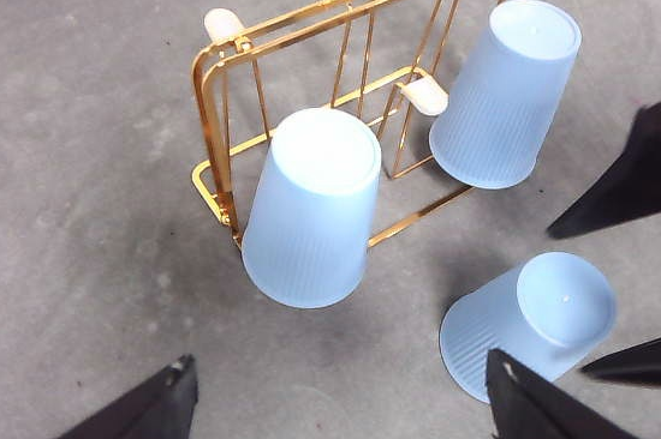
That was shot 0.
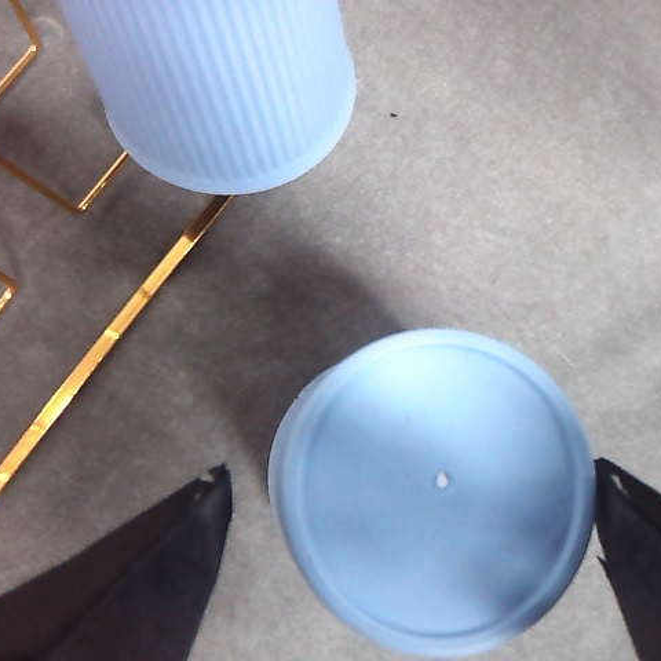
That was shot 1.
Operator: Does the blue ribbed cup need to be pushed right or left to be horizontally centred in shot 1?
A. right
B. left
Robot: A
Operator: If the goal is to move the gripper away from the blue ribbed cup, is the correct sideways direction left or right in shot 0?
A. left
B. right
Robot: A
